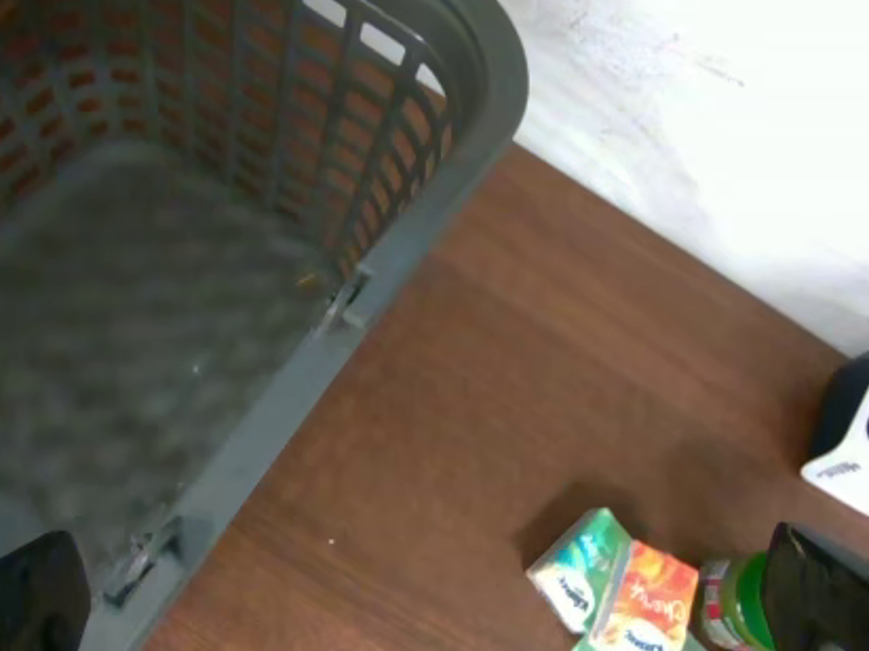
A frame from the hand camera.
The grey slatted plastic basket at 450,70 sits 0.265 m from the gripper's fingertips.
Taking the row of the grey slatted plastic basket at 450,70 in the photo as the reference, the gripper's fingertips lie below it.
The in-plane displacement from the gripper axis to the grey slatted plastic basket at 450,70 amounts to 0.009 m right and 0.039 m up.
